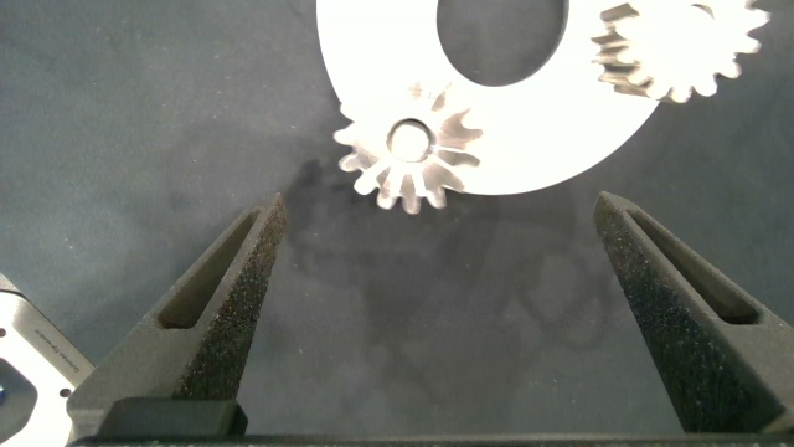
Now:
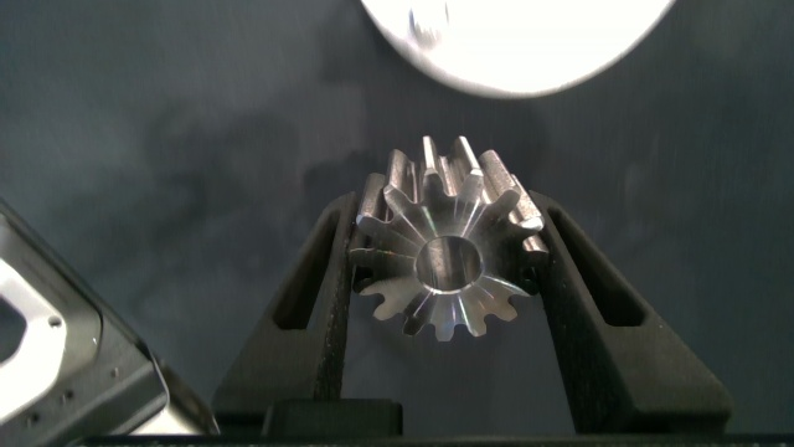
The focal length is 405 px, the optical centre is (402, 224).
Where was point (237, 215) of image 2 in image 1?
hidden
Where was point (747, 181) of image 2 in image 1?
[746, 271]
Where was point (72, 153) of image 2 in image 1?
[80, 245]
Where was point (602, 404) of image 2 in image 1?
on the gripper
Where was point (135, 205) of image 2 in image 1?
[139, 292]
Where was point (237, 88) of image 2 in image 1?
[235, 187]
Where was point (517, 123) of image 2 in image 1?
[509, 217]
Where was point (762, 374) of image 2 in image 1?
out of view
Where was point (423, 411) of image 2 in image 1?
out of view
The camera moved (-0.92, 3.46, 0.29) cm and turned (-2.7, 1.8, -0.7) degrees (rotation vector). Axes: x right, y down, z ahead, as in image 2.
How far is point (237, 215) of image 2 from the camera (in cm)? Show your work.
Same point in image 1: hidden, so can't triangulate
Depth: about 20.8 cm
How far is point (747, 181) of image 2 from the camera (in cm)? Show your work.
Same point in image 1: (746, 271)
Lens distortion: small
Corrected for the turn = (746, 271) rotated by (2.7, -1.8, 0.7) degrees = (723, 255)
Disparity in y = 255 - 181 = 74 px
Pixels from centre = 255 - 224 = 31 px
Depth = (focal length * move down - pixels from centre * move ahead) / disparity = (405 * 3.46 - 31 * 0.29) / 74 = (1401.3 - 8.99) / 74 = 1392.31 / 74 = 18.8 cm
